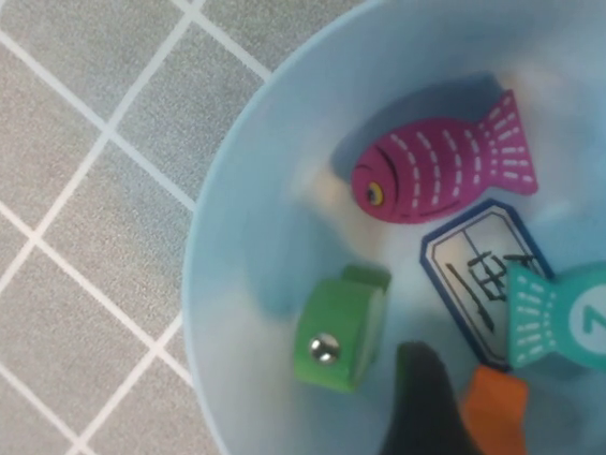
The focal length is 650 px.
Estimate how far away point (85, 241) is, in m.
0.188
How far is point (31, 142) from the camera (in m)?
0.188
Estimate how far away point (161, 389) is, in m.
0.188
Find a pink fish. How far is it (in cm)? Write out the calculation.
Pixel: (433, 165)
Endpoints: (352, 187), (526, 140)
Apparent size = sqrt((526 - 352)^2 + (187 - 140)^2) = 180 px
True size: about 4.1 cm
Distance = focal length * true size / apparent size = 650 * 4.1 / 180 = 14.8 cm
